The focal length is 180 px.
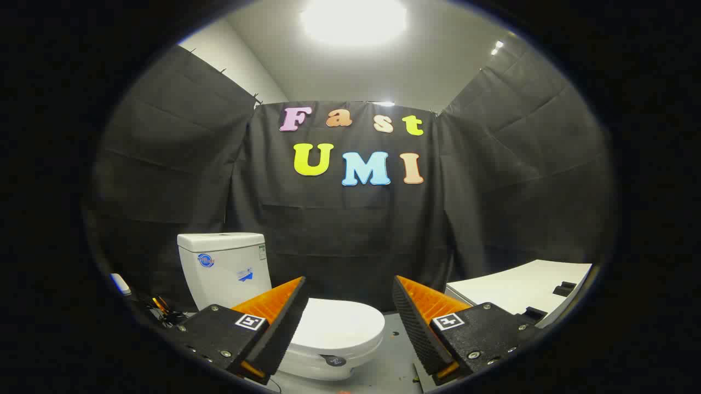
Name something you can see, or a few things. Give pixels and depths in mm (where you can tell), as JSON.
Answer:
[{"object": "black cloth wall", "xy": [350, 230], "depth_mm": 1223}, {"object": "tank", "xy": [222, 268], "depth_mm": 387}, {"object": "toilet", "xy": [306, 328]}]

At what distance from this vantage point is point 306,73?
7.499ft

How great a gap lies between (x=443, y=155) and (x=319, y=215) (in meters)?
1.14

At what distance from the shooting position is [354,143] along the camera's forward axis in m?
1.46

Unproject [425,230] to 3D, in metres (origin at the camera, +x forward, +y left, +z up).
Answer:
(1.237, -0.507, -0.218)

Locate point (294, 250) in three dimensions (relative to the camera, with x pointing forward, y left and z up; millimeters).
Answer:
(1164, 427, -374)

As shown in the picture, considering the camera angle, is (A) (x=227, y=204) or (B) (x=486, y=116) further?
(A) (x=227, y=204)

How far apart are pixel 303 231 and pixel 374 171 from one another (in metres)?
0.74

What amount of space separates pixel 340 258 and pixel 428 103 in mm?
3184

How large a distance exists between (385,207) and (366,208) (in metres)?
0.14

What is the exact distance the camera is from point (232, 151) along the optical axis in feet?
4.05

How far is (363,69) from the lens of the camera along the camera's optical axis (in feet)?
6.98

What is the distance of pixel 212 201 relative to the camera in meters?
1.01

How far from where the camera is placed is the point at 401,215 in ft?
4.16

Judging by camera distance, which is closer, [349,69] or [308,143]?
[308,143]

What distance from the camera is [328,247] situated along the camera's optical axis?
3.881 feet

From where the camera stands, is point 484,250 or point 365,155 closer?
point 484,250

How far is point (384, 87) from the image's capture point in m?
2.45
